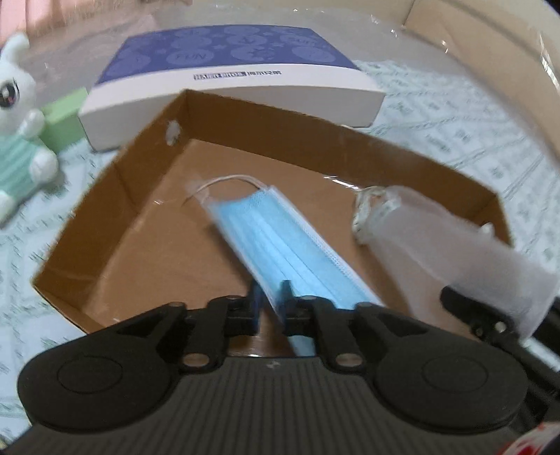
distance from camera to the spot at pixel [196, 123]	24.2 cm
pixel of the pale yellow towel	Not visible
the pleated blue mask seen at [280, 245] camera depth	20.1 cm
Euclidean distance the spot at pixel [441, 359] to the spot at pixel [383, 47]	84.9 cm
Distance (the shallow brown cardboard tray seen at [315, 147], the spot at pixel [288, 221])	7.5 cm
